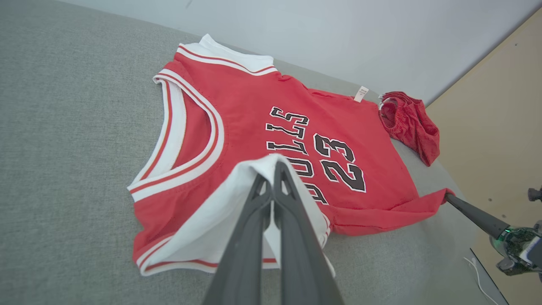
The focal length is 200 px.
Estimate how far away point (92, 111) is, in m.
0.177
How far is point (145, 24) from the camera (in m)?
0.299
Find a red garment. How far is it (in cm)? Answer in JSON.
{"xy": [409, 126], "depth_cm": 42.2}
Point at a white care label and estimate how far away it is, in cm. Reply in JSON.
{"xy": [358, 98], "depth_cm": 41.6}
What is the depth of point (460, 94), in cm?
97.1
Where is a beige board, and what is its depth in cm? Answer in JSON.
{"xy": [486, 112], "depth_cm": 89.4}
